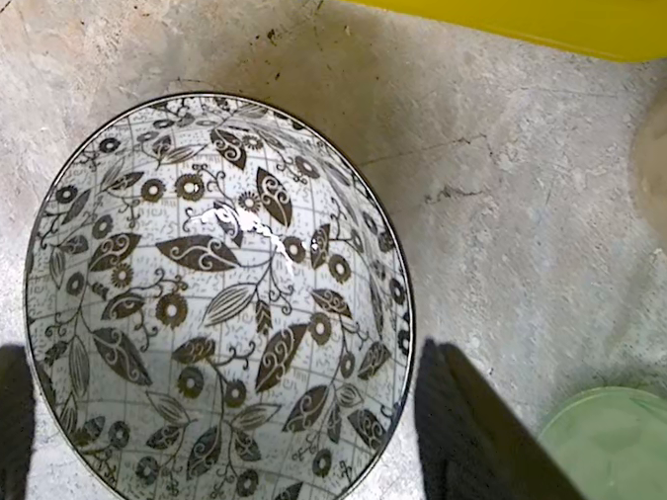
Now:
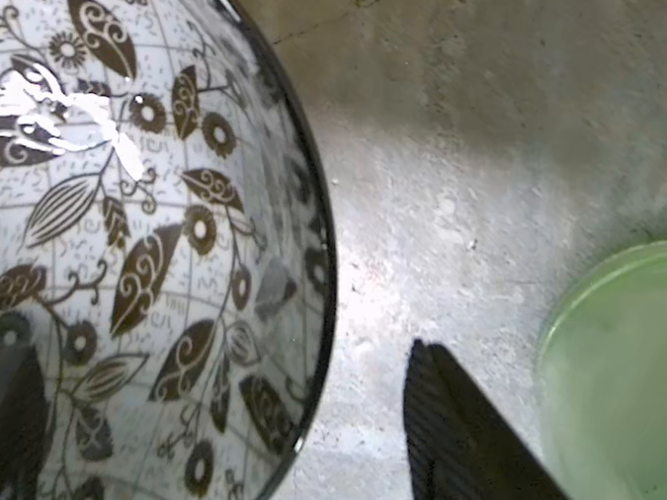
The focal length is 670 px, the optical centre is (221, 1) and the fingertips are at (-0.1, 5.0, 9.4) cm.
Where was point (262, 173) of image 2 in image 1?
[368, 293]
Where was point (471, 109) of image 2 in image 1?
[493, 279]
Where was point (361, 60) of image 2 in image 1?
[425, 237]
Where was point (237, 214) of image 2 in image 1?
[347, 320]
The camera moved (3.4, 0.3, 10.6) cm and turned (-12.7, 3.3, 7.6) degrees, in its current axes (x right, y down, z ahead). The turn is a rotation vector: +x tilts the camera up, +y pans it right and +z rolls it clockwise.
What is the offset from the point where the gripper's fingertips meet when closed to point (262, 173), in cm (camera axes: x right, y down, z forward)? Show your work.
Match in image 1: (368, 293)
Lens distortion: small
Without the rotation = (368, 293) rotated by (12.7, -3.3, -7.6) degrees = (345, 110)
Parallax in x = 345 - 262 = 83 px
Pixels from centre = 345 - 221 = 124 px
Depth = (focal length * move right - pixels from centre * move ahead) / parallax = (670 * 3.4 - 124 * 10.6) / 83 = (2278 - 1314.4) / 83 = 963.6 / 83 = 11.6 cm
Right of the camera ~ 0.7 cm
Down from the camera ~ 2.8 cm
Offset = (right, down, depth) - fingertips = (0.7, 2.8, 11.6) - (-0.1, 5.0, 9.4) = (0.8, -2.2, 2.2) cm
Would the fingertips close on that exact spot? no
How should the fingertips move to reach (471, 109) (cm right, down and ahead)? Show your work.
Match in image 1: (493, 279)
Lens distortion: small, but non-square pixels can throw off triangulation
Depth ~ 14.3 cm
Right of the camera = (x - centre x) * depth / focal length = (471 - 221) * 14.3 / 670 = 5.3 cm
Down from the camera = (y - centre y) * depth / focal length = (109 - 1) * 14.3 / 670 = 2.3 cm
Offset = (right, down, depth) - fingertips = (5.3, 2.3, 14.3) - (-0.1, 5.0, 9.4) = (5.4, -2.7, 4.9) cm
Would the fingertips close on that exact spot? no
